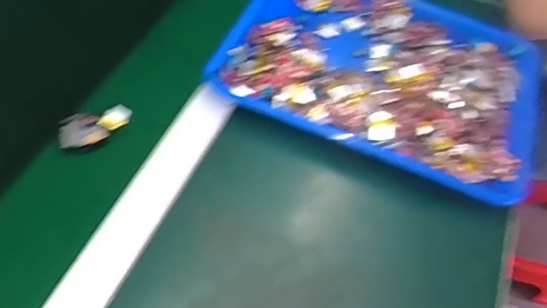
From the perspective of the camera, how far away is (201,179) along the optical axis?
1.538 feet

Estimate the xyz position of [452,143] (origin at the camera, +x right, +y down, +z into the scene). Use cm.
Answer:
(18.1, -1.1, 51.8)

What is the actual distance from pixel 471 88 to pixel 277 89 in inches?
8.39

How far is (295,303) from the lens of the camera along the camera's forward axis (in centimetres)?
41.5

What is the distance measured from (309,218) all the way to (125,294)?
6.76 inches

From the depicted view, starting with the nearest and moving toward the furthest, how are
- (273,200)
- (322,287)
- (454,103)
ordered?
(322,287) < (273,200) < (454,103)

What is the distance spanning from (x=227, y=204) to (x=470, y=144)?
0.828ft

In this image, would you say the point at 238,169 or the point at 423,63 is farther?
the point at 423,63

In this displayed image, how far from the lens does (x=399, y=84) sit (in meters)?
0.538

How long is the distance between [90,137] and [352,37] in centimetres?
31.8

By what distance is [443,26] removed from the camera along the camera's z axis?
2.016 ft

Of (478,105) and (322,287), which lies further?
(478,105)

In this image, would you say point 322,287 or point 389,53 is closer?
point 322,287

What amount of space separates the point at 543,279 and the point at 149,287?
1005mm

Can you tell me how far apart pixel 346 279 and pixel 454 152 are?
178mm

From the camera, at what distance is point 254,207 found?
18.27 inches

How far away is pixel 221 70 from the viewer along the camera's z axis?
52.6 cm

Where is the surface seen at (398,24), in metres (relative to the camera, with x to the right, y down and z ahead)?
(0.151, -0.157, 0.612)

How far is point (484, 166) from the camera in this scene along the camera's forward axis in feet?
1.652

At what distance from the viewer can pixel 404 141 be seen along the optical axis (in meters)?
0.502

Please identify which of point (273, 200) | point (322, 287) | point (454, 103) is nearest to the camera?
point (322, 287)

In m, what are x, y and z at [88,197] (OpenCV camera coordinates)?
(-0.180, 0.042, 0.494)

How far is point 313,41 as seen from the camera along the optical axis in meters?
0.583
